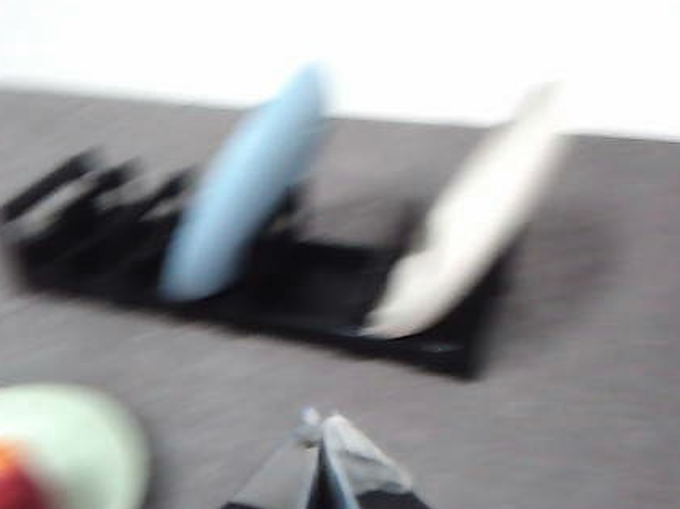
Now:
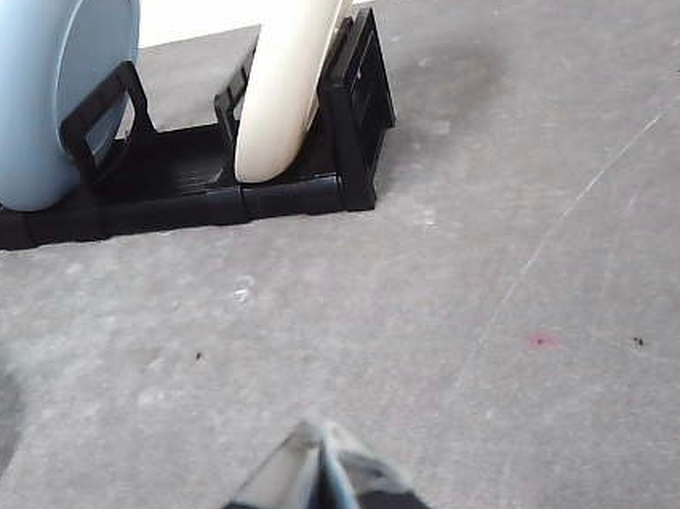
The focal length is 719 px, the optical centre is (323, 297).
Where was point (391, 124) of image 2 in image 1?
[506, 290]
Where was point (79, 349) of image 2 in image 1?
[217, 450]
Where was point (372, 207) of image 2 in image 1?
[476, 378]
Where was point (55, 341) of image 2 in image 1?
[197, 434]
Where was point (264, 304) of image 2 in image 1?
hidden
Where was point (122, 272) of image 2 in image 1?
[257, 379]
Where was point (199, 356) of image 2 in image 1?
hidden
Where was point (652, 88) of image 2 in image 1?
out of view
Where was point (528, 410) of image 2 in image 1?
out of view
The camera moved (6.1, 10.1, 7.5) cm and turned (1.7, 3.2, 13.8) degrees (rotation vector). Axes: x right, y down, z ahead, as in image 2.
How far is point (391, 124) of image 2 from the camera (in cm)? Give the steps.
In image 1: (506, 290)
Lens distortion: small
Corrected for the turn = (506, 290) rotated by (-1.7, -3.2, -13.8) degrees = (460, 273)
Disparity in y = 273 - 124 = 149 px
Pixels from centre = 273 - 297 = -24 px
Depth = (focal length * move down - pixels from centre * move ahead) / disparity = (719 * 10.1 - (-24) * 7.5) / 149 = (7261.9 - (-180)) / 149 = 7441.9 / 149 = 49.9 cm
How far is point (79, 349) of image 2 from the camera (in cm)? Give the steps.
In image 1: (217, 450)
Lens distortion: small
Corrected for the turn = (217, 450) rotated by (-1.7, -3.2, -13.8) degrees = (218, 500)
Disparity in y = 500 - 349 = 151 px
Pixels from centre = 500 - 297 = 203 px
Depth = (focal length * move down - pixels from centre * move ahead) / disparity = (719 * 10.1 - 203 * 7.5) / 151 = (7261.9 - 1522.5) / 151 = 5739.4 / 151 = 38.0 cm
